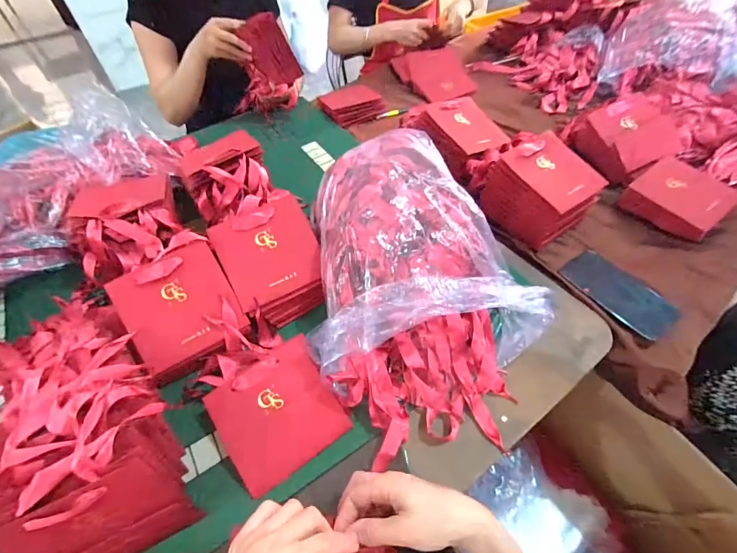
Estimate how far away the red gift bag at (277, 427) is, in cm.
46.8
